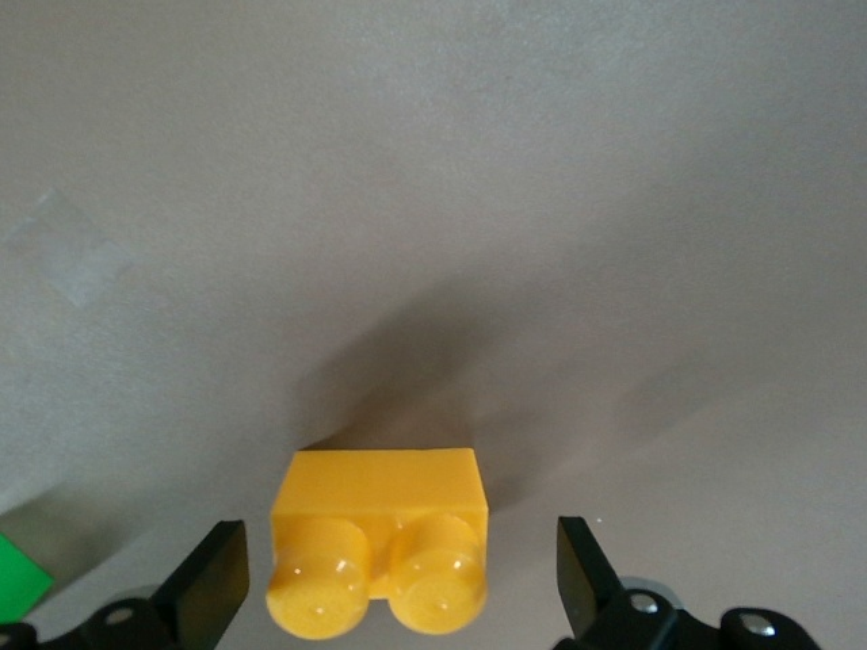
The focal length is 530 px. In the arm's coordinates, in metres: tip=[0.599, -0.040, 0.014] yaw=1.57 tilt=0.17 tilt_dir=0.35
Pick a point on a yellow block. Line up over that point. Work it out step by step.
Yellow block: at (379, 522)
Spot straight below the gripper: (404, 529)
Gap right in the picture ≈ -0.007 m
Gap up in the picture ≈ 0.010 m
Picture right, in the arm's axes = (cos(yaw), sin(yaw)) = (cos(1.57), sin(1.57)) = (0.001, 1.000)
Picture up, in the arm's axes = (-sin(yaw), cos(yaw)) = (-1.000, 0.001)
Move = gap right × picture right + gap up × picture up = -0.007 × (0.001, 1.000) + 0.010 × (-1.000, 0.001) = (-0.010, -0.007) m
New position = tip + move = (0.599, -0.040) + (-0.010, -0.007) = (0.589, -0.047) m
Distance to move = √((-0.010)² + (-0.007)²) = 0.012 m
Already lined up (within 0.02 m)? 0.012 < 0.02, so yes
